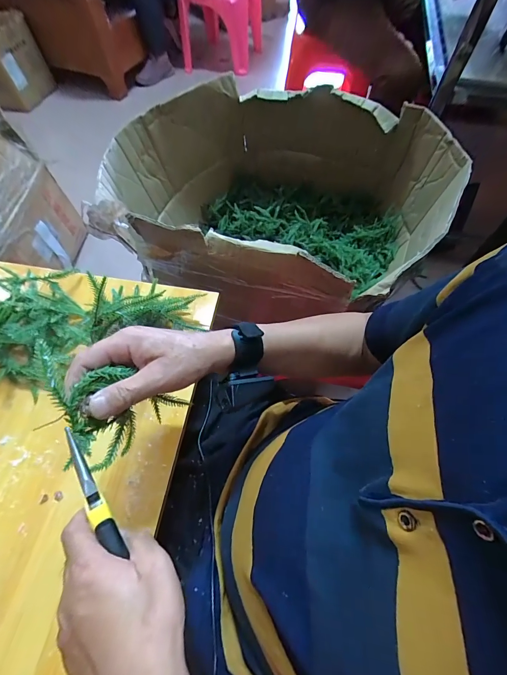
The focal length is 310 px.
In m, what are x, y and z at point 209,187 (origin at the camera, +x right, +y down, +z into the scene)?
(-0.153, -0.518, 1.087)

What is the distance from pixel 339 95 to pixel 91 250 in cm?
95.4

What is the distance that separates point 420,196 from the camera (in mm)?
795

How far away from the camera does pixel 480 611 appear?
0.158m

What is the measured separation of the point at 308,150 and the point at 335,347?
0.807 metres

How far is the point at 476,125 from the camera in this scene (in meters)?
0.769

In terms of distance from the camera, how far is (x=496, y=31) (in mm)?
795

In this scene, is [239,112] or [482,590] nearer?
[482,590]

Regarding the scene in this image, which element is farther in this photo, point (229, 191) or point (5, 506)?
point (229, 191)

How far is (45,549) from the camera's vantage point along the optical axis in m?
0.352

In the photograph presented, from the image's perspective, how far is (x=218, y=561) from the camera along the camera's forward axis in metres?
0.380

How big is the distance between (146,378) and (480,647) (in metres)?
0.264

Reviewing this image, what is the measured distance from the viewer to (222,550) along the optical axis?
0.385 m

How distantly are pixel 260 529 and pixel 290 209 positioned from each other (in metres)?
0.920

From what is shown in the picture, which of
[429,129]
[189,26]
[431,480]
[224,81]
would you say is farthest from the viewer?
[189,26]

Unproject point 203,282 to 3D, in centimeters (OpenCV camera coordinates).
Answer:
(-10.7, -11.6, 66.8)

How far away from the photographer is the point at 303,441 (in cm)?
34.3

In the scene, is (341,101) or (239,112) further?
(239,112)

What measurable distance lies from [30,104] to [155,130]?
4.785ft

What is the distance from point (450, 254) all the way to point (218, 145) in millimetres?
869

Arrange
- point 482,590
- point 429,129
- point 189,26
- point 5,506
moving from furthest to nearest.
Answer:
point 189,26 > point 429,129 > point 5,506 > point 482,590

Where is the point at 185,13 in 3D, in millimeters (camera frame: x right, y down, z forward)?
(-386, -1829, 1773)

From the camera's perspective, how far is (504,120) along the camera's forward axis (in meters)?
0.777
